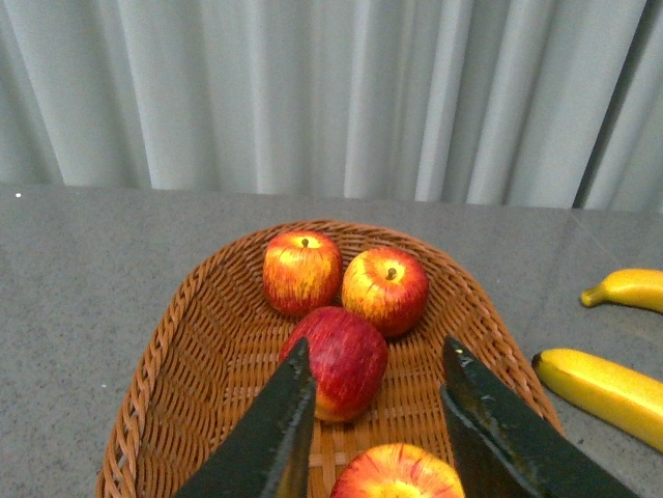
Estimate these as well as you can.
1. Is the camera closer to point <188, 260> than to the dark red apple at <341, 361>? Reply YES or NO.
NO
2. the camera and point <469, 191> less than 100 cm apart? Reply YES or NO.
YES
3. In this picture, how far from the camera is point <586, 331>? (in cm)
Depth: 38.8 cm.
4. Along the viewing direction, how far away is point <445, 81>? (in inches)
Its depth is about 21.1 in.
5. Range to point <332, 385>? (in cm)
It's roughly 24.0 cm from the lens.
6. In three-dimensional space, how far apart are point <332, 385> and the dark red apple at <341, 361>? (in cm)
Best guess: 1.5 cm.
